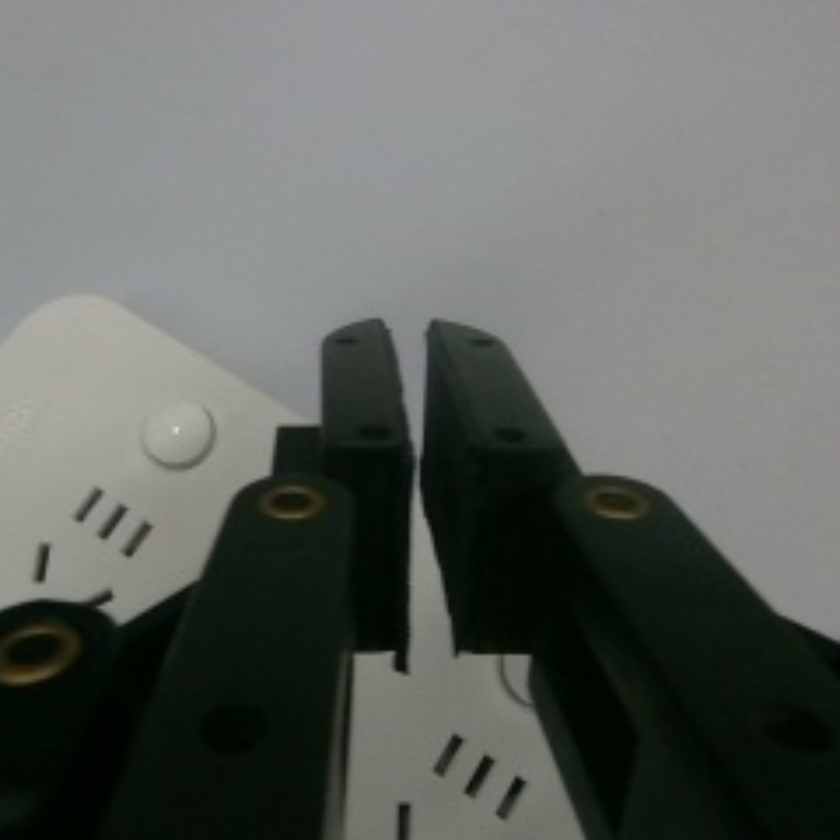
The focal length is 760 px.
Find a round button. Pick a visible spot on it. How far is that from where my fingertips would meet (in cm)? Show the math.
Where the fingertips would meet: at (387, 387), depth ≈ 10.8 cm
Round button: at (180, 425), depth ≈ 15.8 cm
Ahead = object depth - fingertip depth = 15.8 - 10.8 = 5.0 cm
Right of the fingertips ≈ -4.1 cm
Down from the fingertips ≈ 0.6 cm
Total distance = √(ahead² + right² + down²) = √(5.0² + (-4.1)² + 0.6²) = 6.5 cm
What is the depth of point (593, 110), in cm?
21.9
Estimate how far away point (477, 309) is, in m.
0.200
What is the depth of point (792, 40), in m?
0.224
